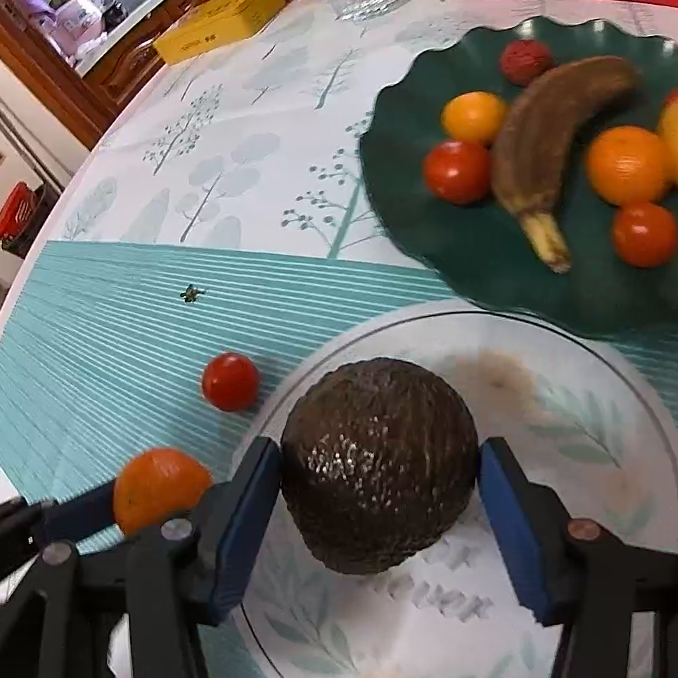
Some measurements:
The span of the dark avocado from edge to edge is two inches.
